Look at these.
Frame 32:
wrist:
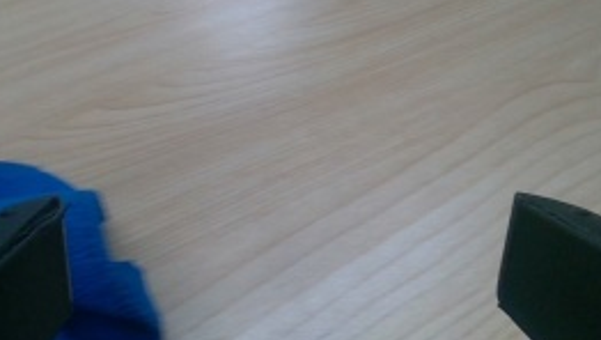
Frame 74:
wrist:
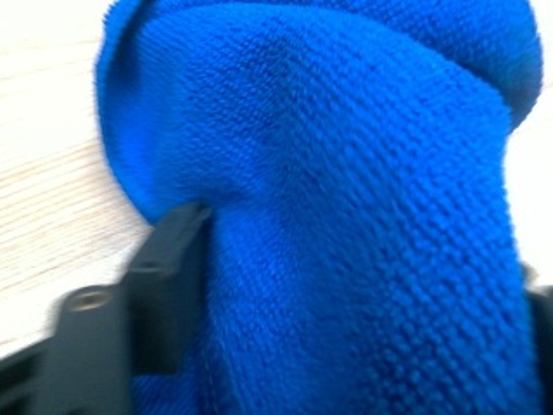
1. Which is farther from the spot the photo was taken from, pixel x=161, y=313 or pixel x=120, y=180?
pixel x=120, y=180
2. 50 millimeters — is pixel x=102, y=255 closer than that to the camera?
No
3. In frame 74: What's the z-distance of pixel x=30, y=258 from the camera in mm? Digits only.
113
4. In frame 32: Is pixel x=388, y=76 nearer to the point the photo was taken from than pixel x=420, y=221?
No
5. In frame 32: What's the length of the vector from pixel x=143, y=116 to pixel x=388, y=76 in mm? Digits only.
124
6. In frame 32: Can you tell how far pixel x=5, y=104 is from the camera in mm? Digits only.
217
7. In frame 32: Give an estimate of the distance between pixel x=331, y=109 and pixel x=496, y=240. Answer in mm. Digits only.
91
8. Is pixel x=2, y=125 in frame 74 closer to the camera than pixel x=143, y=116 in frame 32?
Yes
